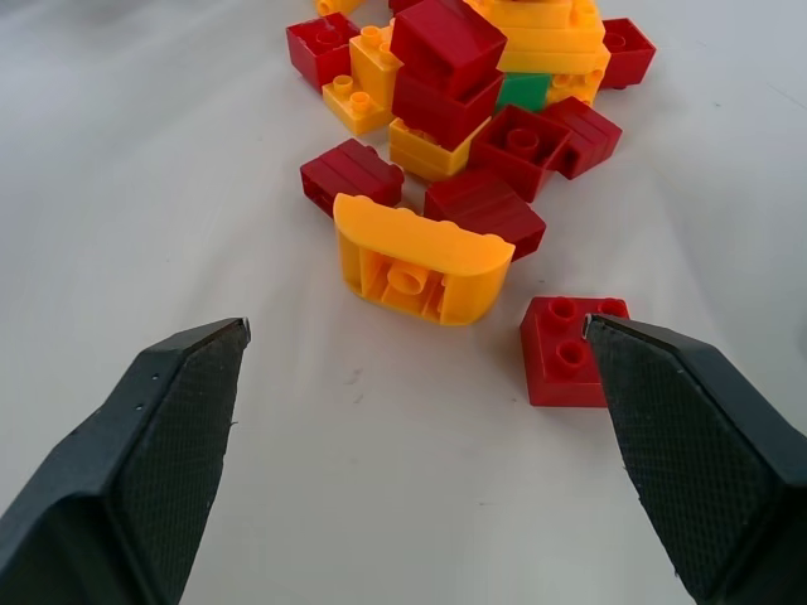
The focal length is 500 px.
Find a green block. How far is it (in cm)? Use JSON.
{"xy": [523, 92], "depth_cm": 20.8}
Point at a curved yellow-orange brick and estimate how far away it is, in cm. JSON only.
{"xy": [419, 264], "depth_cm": 14.9}
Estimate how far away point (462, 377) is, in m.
0.161
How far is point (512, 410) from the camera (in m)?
0.155
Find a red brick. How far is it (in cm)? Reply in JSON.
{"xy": [564, 349], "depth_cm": 14.9}
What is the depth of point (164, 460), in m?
0.065
